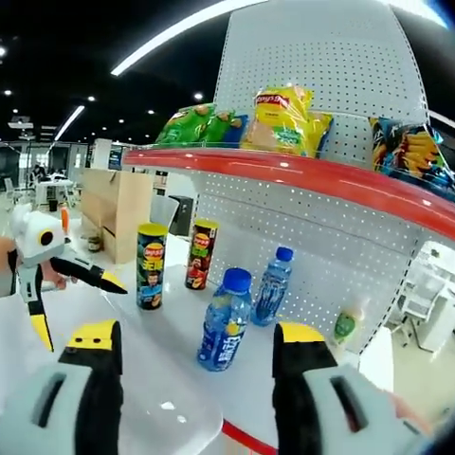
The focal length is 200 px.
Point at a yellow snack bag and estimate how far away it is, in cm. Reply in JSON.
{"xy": [280, 127], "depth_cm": 26.7}
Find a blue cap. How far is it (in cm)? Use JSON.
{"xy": [237, 279], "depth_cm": 26.8}
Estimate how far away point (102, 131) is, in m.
5.160
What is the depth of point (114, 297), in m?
0.482
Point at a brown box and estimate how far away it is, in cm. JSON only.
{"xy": [115, 196], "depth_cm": 91.8}
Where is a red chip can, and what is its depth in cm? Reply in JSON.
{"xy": [206, 227], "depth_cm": 54.1}
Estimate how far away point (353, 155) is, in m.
0.354
